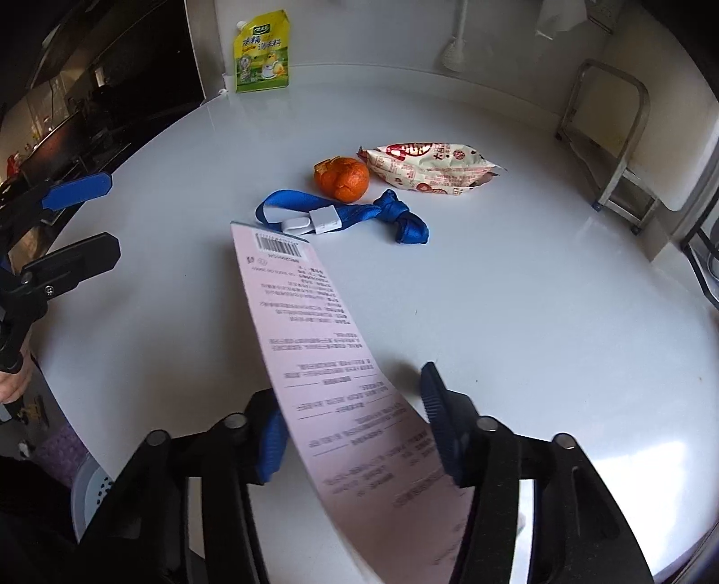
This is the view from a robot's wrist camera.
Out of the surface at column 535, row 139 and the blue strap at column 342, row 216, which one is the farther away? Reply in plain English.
The surface at column 535, row 139 is the more distant one.
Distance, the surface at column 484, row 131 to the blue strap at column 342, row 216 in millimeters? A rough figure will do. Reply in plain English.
Around 261 millimeters, point to point.
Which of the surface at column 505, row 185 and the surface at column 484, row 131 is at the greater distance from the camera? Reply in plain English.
The surface at column 484, row 131, I'd say.
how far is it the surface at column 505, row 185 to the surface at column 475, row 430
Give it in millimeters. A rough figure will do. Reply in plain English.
It's about 224 millimeters.
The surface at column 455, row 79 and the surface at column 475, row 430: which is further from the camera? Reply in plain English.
The surface at column 455, row 79, it's more distant.
